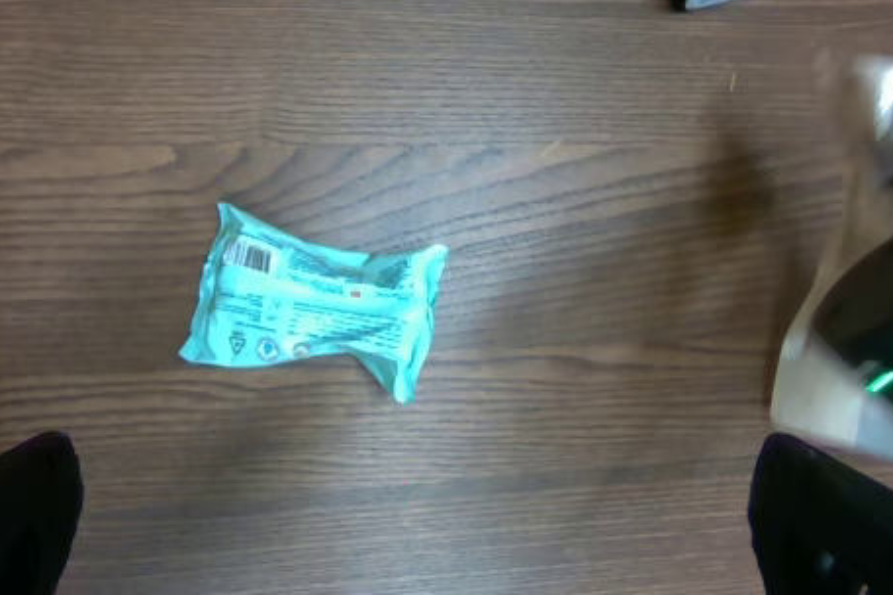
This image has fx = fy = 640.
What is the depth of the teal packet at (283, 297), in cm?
33.6
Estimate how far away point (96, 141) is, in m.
0.34
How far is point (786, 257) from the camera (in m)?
0.41
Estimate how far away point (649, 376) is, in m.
0.38
